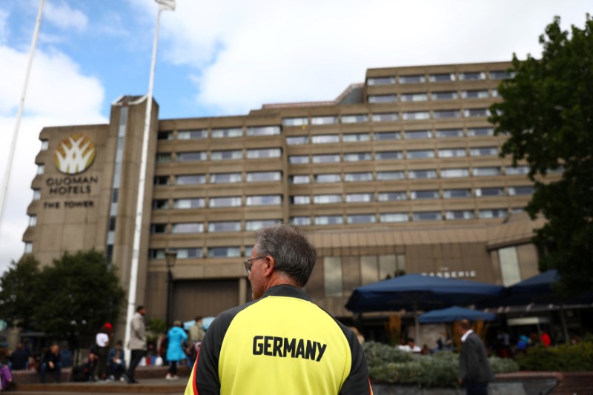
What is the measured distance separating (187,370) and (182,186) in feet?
126

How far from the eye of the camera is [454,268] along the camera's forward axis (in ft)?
136

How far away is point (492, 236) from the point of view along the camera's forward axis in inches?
1651

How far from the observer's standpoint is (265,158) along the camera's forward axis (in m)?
51.9

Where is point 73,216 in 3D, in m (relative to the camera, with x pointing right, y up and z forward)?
(-22.93, -1.90, 48.47)

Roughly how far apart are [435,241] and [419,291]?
31866mm

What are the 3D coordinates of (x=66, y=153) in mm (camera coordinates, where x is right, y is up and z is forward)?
(-24616, 4677, 50531)

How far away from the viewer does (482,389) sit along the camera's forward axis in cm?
708

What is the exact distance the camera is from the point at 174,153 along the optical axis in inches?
2083

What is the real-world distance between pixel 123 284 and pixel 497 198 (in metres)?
40.2

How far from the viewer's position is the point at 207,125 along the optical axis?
5406cm

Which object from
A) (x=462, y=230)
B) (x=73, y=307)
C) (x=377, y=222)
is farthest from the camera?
(x=377, y=222)

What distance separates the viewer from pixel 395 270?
41.7m

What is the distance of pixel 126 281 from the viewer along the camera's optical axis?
4541 cm

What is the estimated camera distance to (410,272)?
136 ft

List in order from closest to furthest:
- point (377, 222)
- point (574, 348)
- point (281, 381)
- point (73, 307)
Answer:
point (281, 381) < point (574, 348) < point (73, 307) < point (377, 222)

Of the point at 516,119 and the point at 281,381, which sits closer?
the point at 281,381

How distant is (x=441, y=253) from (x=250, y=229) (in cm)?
1923

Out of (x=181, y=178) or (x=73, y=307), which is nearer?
(x=73, y=307)

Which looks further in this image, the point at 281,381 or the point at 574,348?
the point at 574,348

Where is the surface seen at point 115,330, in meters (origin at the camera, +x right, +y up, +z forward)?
(-16.34, -11.96, 42.59)

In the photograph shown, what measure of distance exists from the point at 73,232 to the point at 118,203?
18.4 ft

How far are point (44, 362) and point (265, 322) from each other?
45.1 ft
